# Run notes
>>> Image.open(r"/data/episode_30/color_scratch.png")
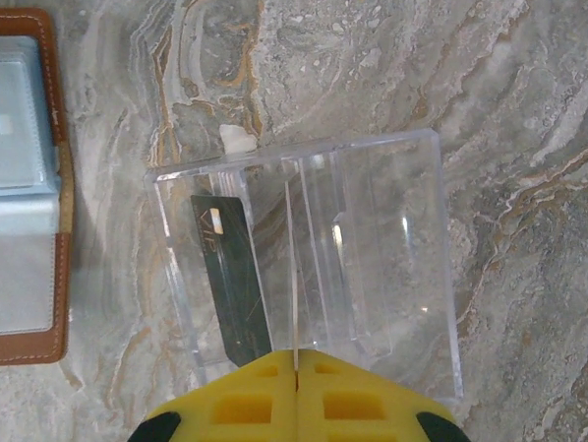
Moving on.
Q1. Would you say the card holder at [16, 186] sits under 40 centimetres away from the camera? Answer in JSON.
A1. {"result": true}

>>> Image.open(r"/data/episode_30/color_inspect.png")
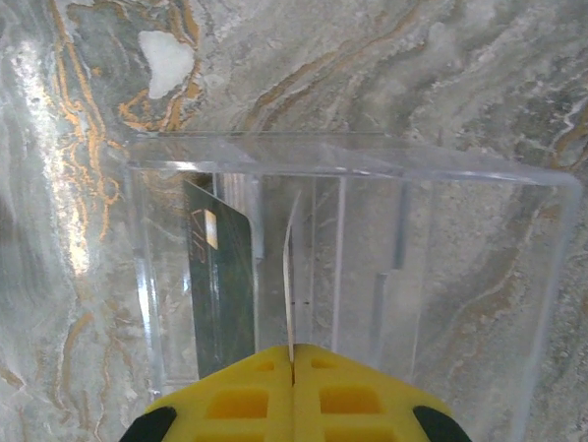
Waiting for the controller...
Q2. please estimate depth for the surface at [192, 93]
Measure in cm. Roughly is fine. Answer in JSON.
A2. {"result_cm": 13}

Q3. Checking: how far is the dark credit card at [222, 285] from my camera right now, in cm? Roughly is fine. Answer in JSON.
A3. {"result_cm": 15}

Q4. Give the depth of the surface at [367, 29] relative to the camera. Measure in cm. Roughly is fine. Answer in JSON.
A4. {"result_cm": 13}

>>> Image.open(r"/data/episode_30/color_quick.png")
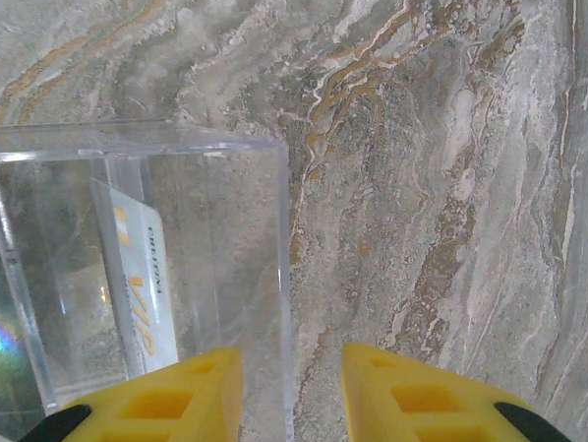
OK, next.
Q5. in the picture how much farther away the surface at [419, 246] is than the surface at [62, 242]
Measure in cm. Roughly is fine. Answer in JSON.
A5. {"result_cm": 6}

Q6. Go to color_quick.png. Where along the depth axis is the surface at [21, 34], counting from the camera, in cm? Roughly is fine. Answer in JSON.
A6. {"result_cm": 12}

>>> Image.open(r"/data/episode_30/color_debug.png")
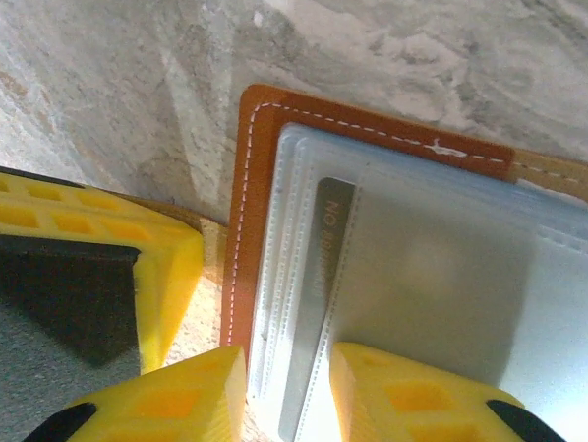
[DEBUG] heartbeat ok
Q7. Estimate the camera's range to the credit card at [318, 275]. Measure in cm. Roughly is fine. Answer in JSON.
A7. {"result_cm": 9}

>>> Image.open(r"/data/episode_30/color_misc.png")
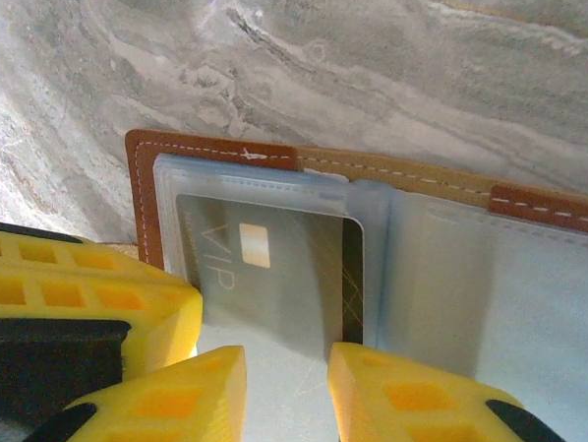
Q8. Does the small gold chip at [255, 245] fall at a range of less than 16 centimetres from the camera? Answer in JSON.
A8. {"result": true}

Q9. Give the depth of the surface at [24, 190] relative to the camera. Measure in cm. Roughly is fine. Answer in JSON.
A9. {"result_cm": 16}

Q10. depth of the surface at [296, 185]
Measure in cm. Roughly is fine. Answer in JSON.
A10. {"result_cm": 9}

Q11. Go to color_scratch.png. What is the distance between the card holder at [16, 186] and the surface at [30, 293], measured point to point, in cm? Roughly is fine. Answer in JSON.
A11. {"result_cm": 5}

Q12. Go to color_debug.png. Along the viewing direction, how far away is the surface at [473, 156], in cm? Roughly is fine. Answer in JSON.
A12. {"result_cm": 7}

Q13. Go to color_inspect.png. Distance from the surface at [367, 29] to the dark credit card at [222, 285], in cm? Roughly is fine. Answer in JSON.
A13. {"result_cm": 11}

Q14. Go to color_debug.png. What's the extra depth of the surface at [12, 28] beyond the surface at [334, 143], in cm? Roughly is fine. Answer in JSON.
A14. {"result_cm": 4}

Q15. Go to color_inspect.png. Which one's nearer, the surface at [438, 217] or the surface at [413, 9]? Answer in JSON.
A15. {"result": "surface at [413, 9]"}

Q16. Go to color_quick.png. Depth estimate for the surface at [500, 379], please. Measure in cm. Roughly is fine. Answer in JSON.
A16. {"result_cm": 26}

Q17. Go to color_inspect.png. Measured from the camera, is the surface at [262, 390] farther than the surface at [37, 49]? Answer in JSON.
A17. {"result": false}

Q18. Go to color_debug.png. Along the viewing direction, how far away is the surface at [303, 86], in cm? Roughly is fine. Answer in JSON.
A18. {"result_cm": 8}

